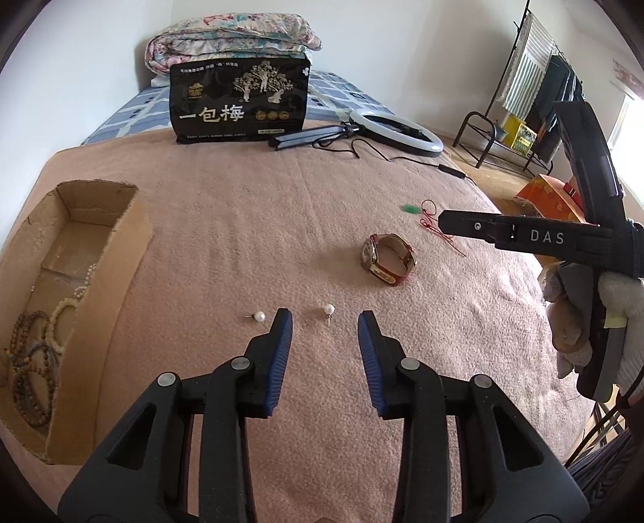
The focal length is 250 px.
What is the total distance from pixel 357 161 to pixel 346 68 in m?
1.362

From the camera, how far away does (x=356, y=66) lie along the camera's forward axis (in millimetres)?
1286

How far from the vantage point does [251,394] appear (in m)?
0.067

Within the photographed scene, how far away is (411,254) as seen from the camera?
0.847ft

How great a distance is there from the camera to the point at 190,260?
21.9 centimetres

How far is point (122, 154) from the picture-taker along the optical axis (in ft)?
1.032

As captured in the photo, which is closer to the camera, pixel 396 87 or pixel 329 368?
pixel 329 368

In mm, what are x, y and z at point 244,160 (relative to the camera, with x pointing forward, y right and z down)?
(350, -120, -143)

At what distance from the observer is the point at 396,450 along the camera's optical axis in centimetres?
14.1

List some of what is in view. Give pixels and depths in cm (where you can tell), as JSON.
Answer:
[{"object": "pearl stud", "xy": [329, 309], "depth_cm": 21.1}, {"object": "box", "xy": [100, 281]}]

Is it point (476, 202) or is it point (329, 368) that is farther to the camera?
point (476, 202)

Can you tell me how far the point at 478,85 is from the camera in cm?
147.7

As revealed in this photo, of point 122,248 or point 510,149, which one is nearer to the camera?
point 122,248

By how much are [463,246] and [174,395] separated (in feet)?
1.185

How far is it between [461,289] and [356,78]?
163.4cm

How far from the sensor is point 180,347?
0.164m

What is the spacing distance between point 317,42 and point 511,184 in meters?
1.799

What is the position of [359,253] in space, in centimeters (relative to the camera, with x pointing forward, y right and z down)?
(26.9, 3.9, 0.0)
